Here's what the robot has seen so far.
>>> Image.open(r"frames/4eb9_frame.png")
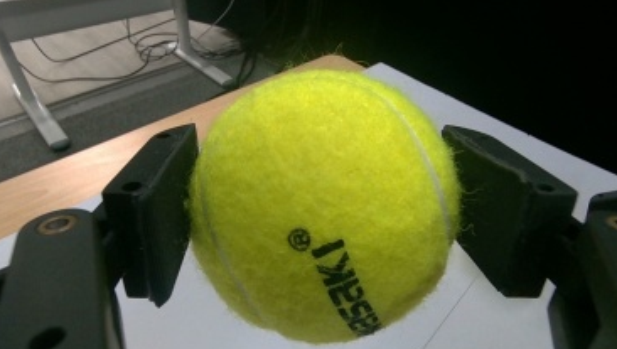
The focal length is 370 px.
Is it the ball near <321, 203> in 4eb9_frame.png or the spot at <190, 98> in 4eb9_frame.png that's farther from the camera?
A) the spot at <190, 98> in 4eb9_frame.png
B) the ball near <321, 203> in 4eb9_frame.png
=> A
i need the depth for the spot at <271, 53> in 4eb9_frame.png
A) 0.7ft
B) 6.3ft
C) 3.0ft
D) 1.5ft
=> B
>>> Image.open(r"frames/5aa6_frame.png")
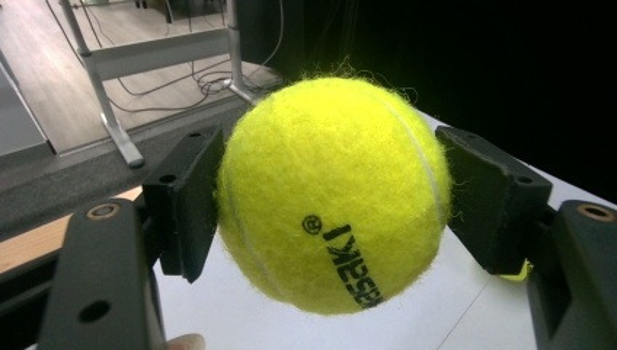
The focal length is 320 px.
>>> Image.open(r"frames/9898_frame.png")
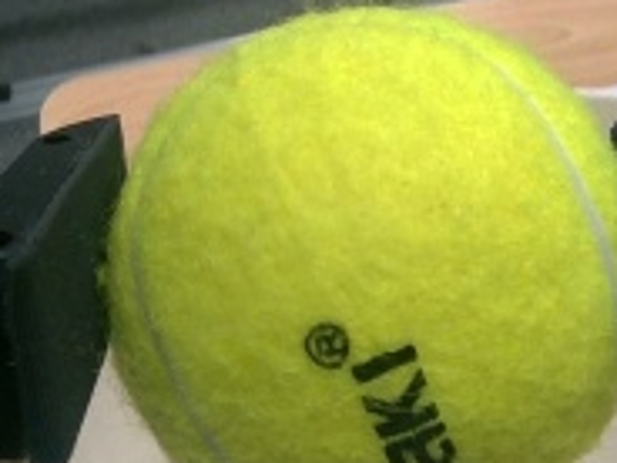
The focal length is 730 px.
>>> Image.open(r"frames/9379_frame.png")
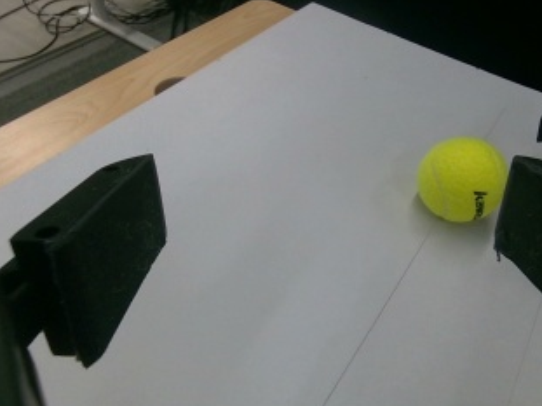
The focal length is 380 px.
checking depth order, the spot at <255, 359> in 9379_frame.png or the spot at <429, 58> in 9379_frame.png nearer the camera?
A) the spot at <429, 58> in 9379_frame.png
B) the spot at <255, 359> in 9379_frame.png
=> B
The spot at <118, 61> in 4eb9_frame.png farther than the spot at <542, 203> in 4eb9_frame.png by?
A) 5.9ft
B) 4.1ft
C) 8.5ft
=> A
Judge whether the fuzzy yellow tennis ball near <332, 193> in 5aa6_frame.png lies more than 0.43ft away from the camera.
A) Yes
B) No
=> B
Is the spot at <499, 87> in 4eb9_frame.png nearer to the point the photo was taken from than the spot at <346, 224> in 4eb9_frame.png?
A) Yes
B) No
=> B
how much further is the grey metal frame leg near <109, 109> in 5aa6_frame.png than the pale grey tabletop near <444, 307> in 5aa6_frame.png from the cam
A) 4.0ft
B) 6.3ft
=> A
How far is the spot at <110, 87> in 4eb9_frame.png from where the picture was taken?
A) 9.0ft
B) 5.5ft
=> B
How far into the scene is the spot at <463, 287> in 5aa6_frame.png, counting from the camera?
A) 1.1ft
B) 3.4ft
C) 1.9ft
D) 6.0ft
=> A
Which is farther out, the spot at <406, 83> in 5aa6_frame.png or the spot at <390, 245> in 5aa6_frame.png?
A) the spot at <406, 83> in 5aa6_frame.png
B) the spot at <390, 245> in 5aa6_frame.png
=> A
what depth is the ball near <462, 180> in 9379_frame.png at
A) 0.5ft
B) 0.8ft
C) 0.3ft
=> B
